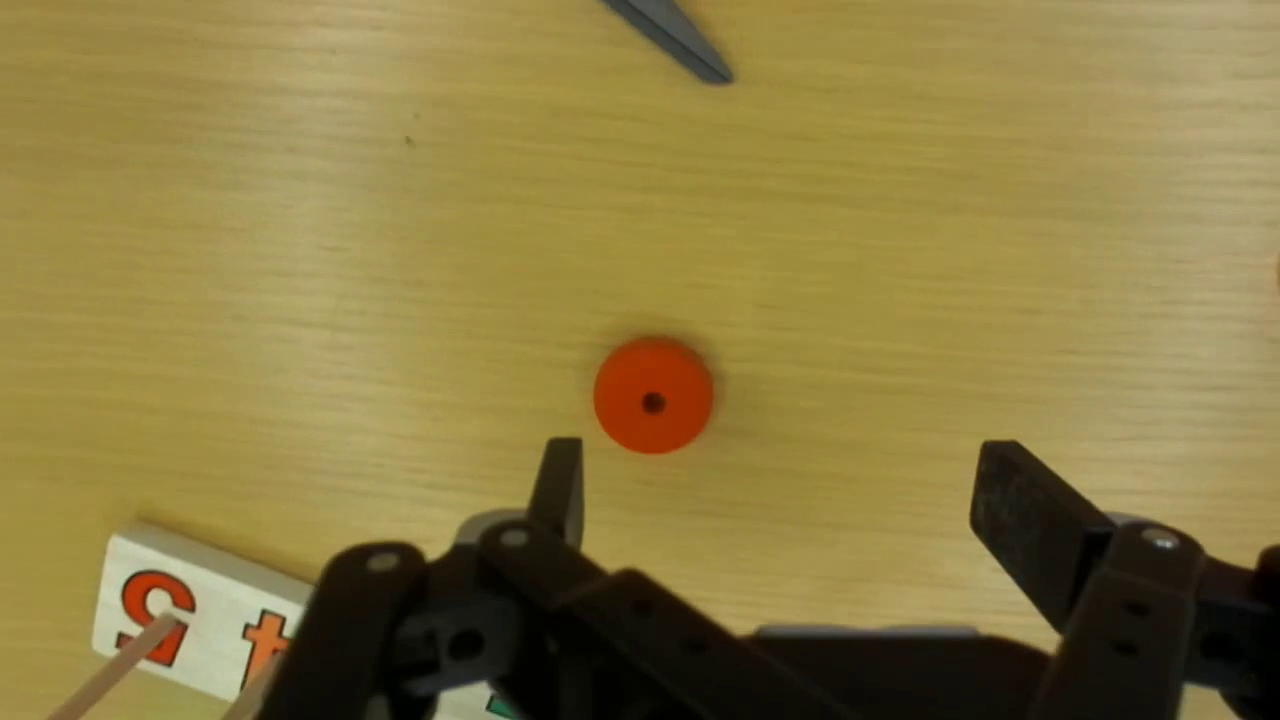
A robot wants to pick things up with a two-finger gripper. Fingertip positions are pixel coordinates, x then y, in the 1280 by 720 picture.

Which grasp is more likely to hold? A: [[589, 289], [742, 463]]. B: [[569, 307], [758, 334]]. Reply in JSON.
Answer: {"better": "A", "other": "slips"}

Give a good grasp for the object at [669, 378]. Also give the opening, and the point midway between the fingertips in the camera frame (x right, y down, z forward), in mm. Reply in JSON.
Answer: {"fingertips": [[562, 378], [745, 404]], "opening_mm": 58, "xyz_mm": [3, 9, 231]}

